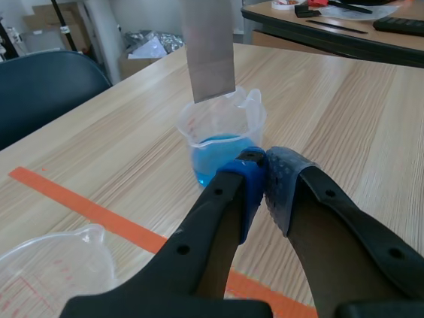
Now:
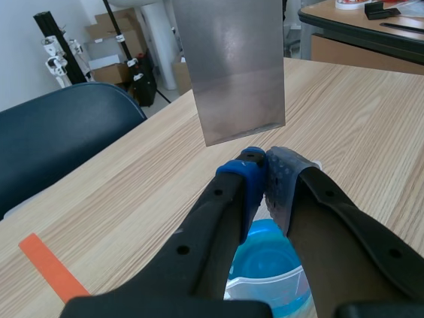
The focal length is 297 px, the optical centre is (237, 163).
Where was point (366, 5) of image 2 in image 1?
[295, 6]
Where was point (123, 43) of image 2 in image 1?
[68, 35]
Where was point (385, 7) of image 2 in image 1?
[310, 9]
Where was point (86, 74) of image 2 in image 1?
hidden
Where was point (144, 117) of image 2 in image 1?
[110, 84]
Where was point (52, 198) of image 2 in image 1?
[32, 141]
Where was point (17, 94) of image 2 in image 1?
out of view
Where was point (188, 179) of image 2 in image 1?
[156, 123]
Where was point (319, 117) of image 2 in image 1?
[259, 82]
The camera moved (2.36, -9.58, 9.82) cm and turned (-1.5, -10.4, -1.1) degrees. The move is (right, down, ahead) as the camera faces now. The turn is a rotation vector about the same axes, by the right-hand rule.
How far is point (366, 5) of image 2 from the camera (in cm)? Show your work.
Match in image 1: (295, 6)
Lens distortion: small
With the camera's turn undone = (295, 6) rotated by (1.5, 10.4, 1.1) degrees = (358, -12)
Shift in y = -12 - 5 = -17 px
Pixels from centre = -12 - 163 = -175 px
Depth = (focal length · move down - pixels from centre · move ahead) / shift = (297 · (-9.58) - (-175) · 9.82) / (-17) = (-2845.26 - (-1718.5)) / (-17) = -1126.76 / (-17) = 66.3 cm
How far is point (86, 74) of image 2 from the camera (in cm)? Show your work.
Match in image 1: hidden, so can't triangulate
Depth by eye ≈ 174.7 cm
